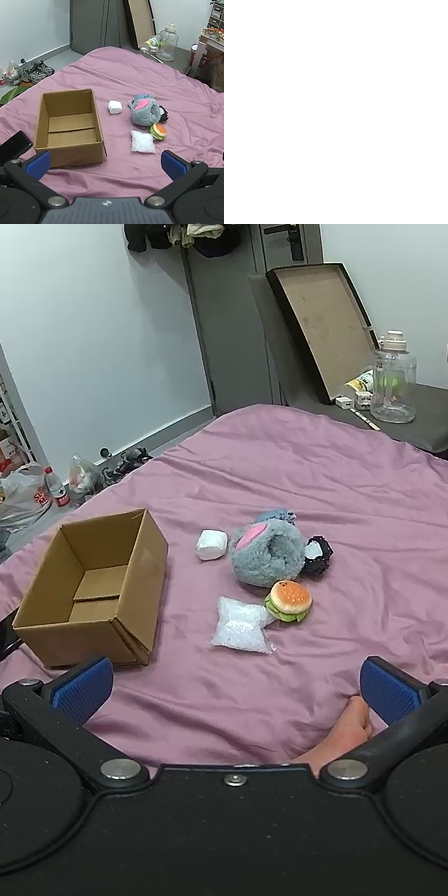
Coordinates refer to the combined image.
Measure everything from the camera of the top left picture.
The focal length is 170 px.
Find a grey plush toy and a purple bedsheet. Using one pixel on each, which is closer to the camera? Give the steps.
Grey plush toy: at (145, 112), depth ≈ 47.6 cm
Purple bedsheet: at (188, 100), depth ≈ 63.4 cm
Compare the depths: 47.6 < 63.4
Closer: grey plush toy
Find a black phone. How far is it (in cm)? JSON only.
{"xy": [14, 147], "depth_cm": 44.0}
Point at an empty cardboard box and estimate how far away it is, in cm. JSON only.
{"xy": [68, 126], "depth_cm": 50.8}
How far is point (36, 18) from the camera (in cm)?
134.4
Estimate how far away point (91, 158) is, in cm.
39.3
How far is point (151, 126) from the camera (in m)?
0.51
